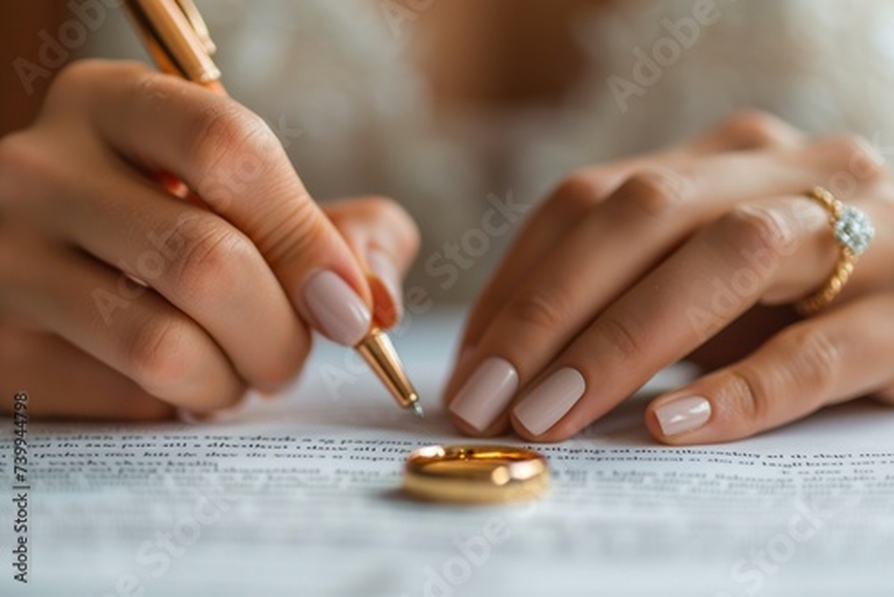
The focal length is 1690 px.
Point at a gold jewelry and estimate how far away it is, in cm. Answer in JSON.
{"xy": [476, 474], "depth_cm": 23.2}
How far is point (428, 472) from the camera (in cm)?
23.2
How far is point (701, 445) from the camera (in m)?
0.259
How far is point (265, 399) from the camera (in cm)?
29.1
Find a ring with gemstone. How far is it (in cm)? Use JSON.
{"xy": [848, 242], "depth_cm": 28.5}
